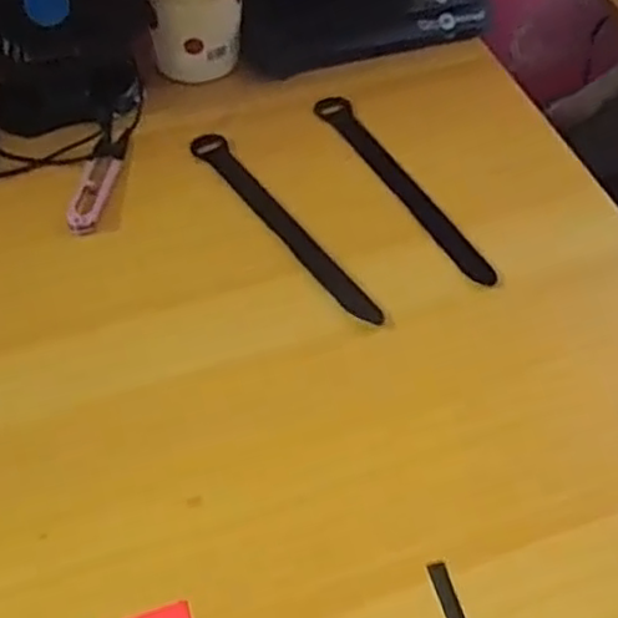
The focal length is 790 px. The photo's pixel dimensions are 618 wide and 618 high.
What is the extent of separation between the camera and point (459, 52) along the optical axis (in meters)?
0.653

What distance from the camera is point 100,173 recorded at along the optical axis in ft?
1.773

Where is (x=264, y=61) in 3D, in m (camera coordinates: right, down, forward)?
(-0.036, -0.198, 0.627)

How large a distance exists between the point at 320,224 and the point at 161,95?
0.173m

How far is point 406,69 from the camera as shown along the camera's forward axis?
2.092 ft

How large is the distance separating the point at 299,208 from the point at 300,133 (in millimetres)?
73

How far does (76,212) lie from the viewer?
20.51 inches

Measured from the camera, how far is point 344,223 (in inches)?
20.95

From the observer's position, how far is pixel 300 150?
22.48 inches

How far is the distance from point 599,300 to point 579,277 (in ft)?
0.064

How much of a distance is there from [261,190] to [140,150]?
0.093 meters

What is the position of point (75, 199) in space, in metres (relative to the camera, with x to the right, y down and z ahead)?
(-0.159, -0.074, 0.527)

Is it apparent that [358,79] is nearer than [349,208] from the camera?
No

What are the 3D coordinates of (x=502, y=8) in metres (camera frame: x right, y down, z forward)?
(0.194, -0.305, 0.810)

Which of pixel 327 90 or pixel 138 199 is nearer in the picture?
pixel 138 199

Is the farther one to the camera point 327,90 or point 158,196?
point 327,90

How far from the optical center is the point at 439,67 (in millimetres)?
636

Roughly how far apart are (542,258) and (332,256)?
13.5 cm

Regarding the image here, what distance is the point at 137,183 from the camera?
54.0 centimetres

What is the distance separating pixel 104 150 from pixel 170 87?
83 millimetres

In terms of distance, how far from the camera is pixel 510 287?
0.513 m
